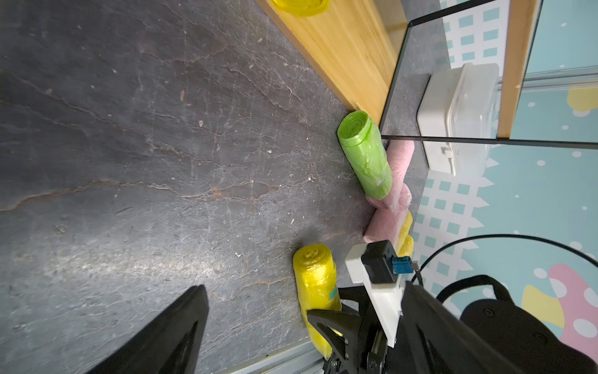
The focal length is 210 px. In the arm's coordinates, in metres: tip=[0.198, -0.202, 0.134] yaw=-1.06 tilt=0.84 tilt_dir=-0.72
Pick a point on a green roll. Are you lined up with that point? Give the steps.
Green roll: at (365, 155)
Spot straight below the gripper: (198, 222)
Error right in the image: about 0.201 m
Error up in the image: about 0.042 m
Image right, in the arm's axes = (cos(yaw), sin(yaw)) = (cos(-1.06), sin(-1.06)) = (0.489, -0.872)
Image up, in the arm's axes = (-sin(yaw), cos(yaw)) = (0.872, 0.489)
Move = error right * image right + error up * image up = 0.201 * (0.489, -0.872) + 0.042 * (0.872, 0.489) = (0.135, -0.155) m
Target = tip + move = (0.198, -0.202) + (0.135, -0.155) = (0.333, -0.357) m
Distance to move = sqrt(0.135^2 + (-0.155)^2) = 0.206 m
Lined up (within 0.02 m)? 0.206 >= 0.02, so no
